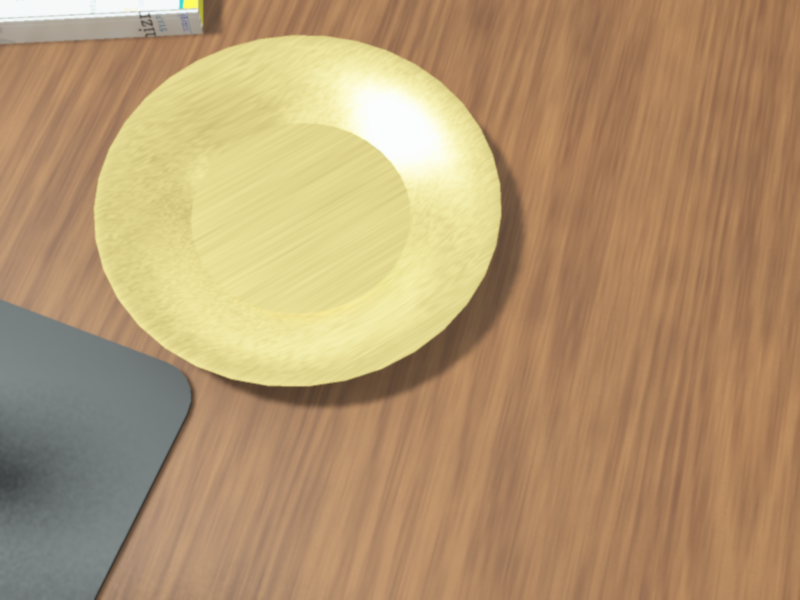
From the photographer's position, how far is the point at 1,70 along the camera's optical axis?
40.8cm

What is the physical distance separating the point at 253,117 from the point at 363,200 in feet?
0.178

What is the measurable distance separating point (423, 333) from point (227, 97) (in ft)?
0.402

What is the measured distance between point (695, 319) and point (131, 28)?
244mm

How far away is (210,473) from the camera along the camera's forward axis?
0.340 m

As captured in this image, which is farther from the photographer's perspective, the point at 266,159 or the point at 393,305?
the point at 266,159

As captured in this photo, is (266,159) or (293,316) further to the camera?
(266,159)

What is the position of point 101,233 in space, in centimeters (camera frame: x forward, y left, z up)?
(35.9, 10.3, 2.3)

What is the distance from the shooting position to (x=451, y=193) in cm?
37.4

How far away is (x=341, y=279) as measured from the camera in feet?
1.203

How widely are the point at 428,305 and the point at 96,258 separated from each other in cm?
12.2

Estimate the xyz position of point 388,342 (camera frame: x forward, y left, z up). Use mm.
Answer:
(345, 4, -14)

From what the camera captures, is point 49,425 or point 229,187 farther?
point 229,187

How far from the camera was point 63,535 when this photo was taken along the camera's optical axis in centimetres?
32.8

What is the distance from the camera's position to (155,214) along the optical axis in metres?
0.369

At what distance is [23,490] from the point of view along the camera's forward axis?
33.4cm

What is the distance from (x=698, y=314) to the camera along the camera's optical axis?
1.207 ft

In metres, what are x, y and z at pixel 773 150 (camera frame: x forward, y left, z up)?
(0.398, -0.143, 0.057)

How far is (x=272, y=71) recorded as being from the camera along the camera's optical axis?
0.394m

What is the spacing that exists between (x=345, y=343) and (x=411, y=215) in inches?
2.34

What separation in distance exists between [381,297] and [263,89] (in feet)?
0.317
